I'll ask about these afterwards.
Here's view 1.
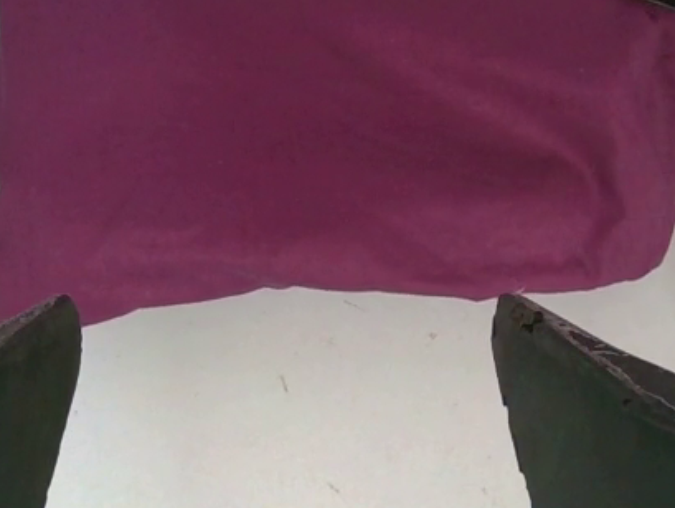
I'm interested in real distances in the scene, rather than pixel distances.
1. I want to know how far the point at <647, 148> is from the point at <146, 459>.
13.8 in
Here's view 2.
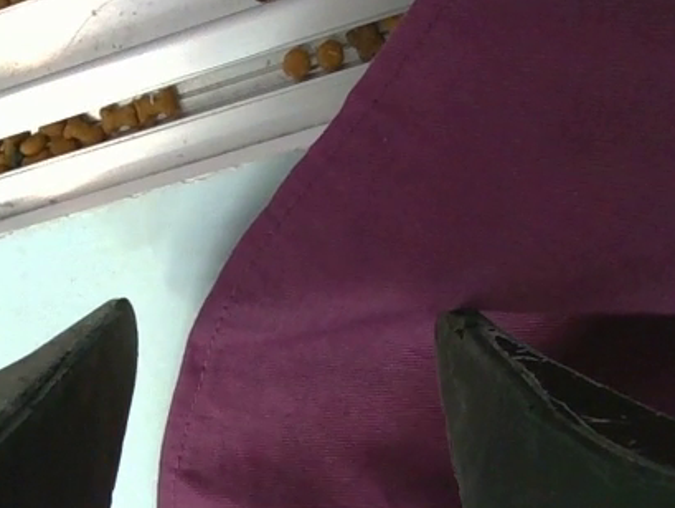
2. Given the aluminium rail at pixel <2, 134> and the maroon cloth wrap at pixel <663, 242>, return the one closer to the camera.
the maroon cloth wrap
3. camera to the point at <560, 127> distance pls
5.2 in
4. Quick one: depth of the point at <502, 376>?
4.1 in
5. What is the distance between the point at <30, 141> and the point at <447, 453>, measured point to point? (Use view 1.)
12.4 in
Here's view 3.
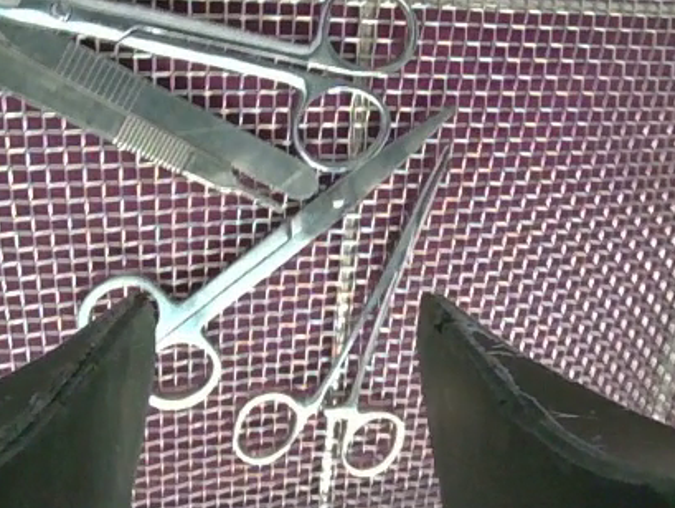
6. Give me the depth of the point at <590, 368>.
11.7 in
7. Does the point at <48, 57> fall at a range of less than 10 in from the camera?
yes
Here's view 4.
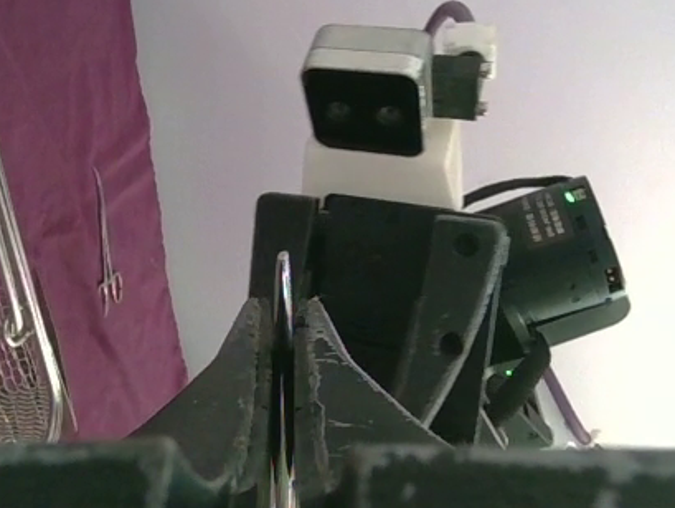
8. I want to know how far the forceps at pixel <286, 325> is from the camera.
4.9 in
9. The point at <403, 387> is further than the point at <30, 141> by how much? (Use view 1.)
4.8 in
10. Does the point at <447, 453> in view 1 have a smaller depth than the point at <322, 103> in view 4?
no
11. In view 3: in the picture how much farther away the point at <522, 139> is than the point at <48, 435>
6.5 in
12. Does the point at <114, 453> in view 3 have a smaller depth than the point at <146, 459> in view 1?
yes
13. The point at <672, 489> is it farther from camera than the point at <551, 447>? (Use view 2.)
no
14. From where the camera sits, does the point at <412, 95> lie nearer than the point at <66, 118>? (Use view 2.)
yes
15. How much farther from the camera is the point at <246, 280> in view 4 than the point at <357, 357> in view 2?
26.9 in
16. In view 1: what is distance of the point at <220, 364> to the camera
16.9 in
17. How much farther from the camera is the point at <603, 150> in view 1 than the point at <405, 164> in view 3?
7.7 in
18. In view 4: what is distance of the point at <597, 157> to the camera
31.3 in
